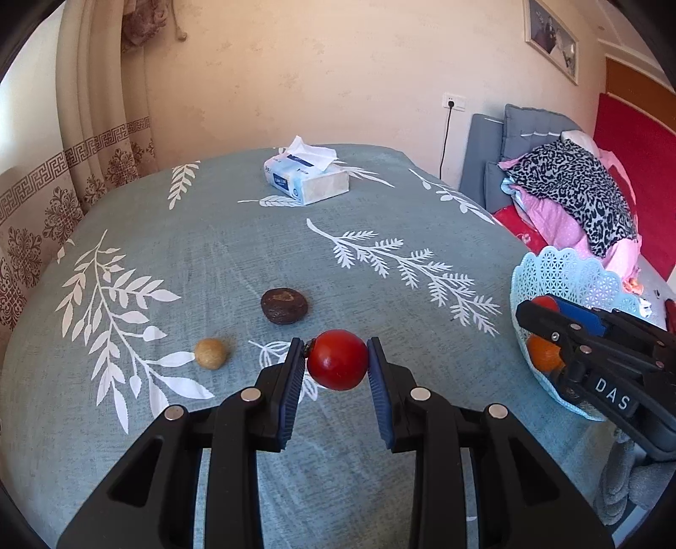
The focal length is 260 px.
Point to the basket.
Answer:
[562, 275]

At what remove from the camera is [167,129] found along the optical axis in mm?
804

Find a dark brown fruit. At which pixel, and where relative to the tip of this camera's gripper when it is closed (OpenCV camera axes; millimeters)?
[284,305], offset (-43, -12, 86)

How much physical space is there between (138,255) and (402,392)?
36.7 cm

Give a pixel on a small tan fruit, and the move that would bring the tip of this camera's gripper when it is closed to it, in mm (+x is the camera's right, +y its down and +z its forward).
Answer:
(210, 353), offset (-97, 23, 50)

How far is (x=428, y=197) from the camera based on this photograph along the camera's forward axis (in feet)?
1.397

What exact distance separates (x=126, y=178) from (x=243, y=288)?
0.714m

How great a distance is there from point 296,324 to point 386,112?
1262mm

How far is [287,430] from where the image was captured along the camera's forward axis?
0.229 ft

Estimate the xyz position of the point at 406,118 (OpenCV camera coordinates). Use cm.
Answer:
(37.4, -84.0, 113.8)

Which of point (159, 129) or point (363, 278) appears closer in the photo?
point (363, 278)

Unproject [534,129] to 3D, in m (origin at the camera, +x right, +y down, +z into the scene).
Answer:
(1.258, -0.943, 1.071)

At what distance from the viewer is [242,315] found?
0.766 ft

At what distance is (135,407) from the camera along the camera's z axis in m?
0.149

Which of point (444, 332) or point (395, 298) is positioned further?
point (395, 298)

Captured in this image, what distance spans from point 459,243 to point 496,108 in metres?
1.645

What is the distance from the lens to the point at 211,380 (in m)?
0.182

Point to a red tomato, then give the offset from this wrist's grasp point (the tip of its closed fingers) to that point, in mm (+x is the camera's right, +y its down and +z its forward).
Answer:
[337,359], offset (1, -1, -25)

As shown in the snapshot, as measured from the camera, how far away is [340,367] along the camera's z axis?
0.105 metres

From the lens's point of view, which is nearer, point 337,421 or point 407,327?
point 337,421

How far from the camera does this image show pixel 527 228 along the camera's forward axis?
44.36 inches

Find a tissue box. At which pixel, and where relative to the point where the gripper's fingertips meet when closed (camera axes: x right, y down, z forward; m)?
(306,178), offset (-0.041, -0.182, 0.228)
